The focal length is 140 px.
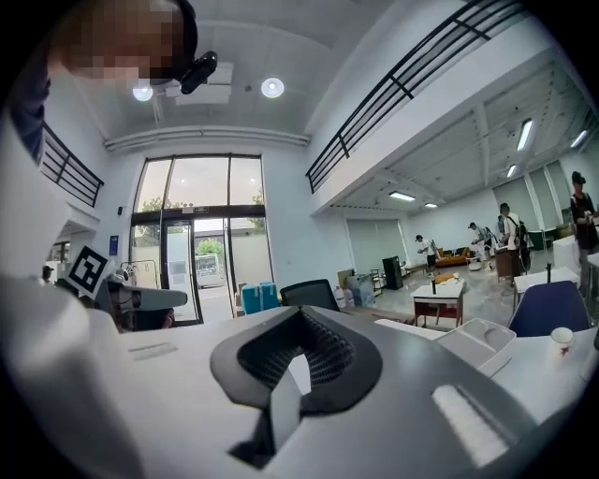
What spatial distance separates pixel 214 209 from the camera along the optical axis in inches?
119.50

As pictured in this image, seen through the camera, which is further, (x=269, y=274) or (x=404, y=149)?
(x=269, y=274)

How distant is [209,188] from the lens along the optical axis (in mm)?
3100

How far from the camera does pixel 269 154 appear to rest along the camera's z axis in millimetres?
3685

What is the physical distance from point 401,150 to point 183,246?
14.528ft

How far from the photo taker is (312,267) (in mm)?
3433

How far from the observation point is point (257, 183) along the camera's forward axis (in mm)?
3614

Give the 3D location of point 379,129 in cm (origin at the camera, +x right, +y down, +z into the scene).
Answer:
(108.8, -151.8, 154.7)

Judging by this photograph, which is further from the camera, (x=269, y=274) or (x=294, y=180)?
(x=294, y=180)

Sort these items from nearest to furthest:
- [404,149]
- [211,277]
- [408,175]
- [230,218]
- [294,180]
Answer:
[404,149] < [408,175] < [211,277] < [230,218] < [294,180]

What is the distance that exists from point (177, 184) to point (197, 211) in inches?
41.81

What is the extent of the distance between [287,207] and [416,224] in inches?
202.69

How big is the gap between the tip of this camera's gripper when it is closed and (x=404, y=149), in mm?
2247

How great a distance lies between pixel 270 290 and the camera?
2028mm

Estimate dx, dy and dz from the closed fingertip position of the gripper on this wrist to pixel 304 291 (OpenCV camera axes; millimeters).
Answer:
(30, 439, 1122)

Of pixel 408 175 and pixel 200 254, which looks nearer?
pixel 408 175

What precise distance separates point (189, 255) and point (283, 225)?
2.331 metres

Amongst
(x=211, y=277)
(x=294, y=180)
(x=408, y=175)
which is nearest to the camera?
(x=408, y=175)

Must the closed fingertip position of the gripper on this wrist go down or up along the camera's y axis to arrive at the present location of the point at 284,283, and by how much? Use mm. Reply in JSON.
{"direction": "down", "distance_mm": 1022}

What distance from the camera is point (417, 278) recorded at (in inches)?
157.09

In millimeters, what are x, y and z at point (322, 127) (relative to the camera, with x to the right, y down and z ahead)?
(528, -2858, 3107)

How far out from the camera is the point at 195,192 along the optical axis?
9.700 feet

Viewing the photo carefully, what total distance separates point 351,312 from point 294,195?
3.193 metres

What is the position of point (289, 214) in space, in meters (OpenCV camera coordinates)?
(-0.316, -0.574, 3.527)

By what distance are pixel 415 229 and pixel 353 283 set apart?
3943 millimetres

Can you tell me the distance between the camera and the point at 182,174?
2899 mm

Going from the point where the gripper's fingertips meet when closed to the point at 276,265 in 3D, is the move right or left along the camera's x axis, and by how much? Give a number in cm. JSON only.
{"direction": "left", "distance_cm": 58.0}
